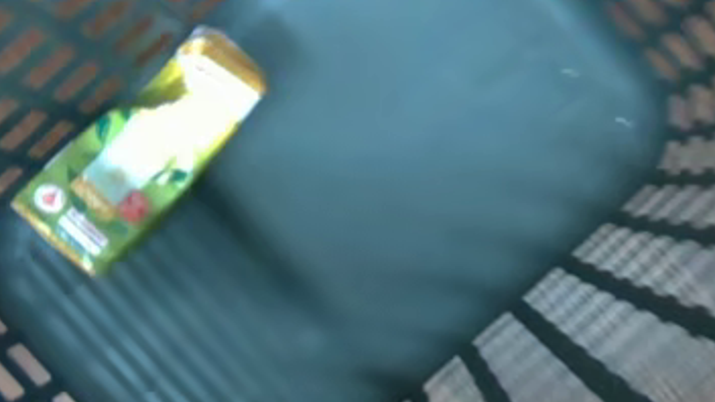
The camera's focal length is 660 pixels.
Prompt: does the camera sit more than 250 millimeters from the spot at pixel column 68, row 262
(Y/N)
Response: Y

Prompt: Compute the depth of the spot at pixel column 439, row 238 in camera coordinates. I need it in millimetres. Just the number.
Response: 373

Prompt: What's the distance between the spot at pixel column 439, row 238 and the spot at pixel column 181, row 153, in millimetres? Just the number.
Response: 145

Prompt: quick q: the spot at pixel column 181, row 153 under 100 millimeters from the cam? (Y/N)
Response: N

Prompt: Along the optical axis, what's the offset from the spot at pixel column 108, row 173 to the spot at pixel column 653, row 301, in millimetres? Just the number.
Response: -107

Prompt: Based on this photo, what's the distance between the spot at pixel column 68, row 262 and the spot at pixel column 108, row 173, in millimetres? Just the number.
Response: 75

